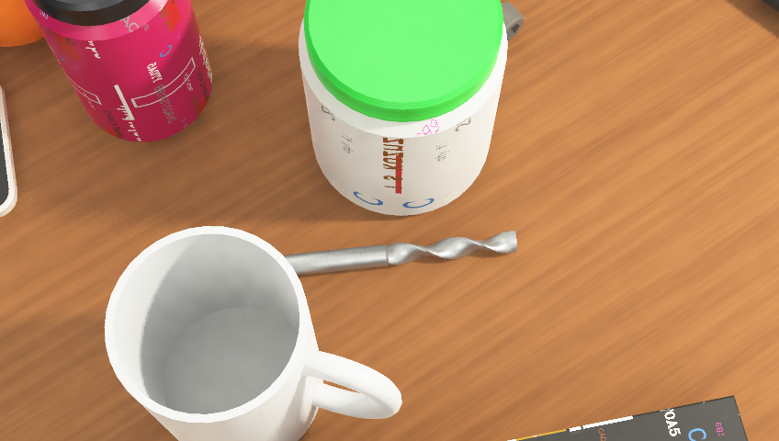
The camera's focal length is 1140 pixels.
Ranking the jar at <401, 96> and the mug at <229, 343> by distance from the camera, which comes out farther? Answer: the mug
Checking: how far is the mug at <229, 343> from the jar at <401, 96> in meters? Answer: approximately 0.148 metres
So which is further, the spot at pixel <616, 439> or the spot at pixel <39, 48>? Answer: the spot at pixel <39, 48>
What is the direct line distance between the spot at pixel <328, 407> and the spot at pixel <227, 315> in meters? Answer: approximately 0.069 metres
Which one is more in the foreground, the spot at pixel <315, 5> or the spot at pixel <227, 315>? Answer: the spot at pixel <315, 5>
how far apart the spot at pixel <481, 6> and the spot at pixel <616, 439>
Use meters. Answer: approximately 0.179 metres
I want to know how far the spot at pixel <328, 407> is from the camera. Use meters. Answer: approximately 0.472 metres
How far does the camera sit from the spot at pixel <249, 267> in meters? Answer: approximately 0.453 metres
